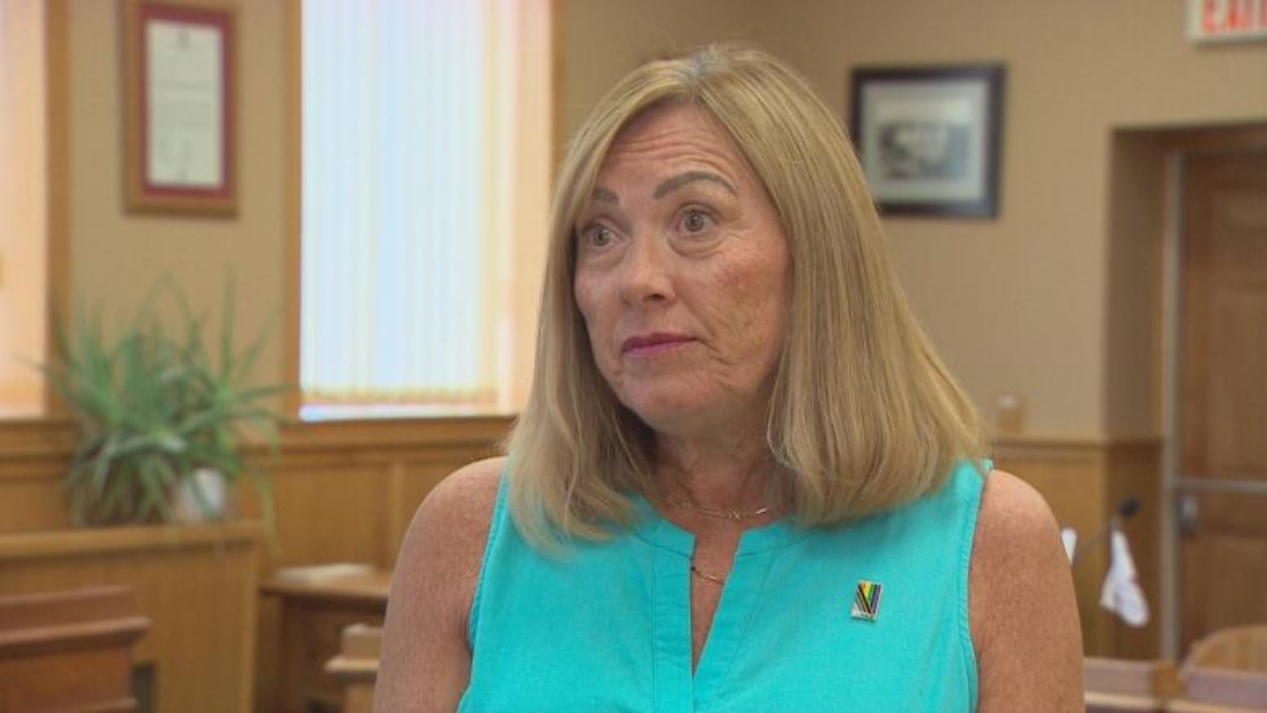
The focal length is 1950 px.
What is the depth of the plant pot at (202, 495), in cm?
559.4
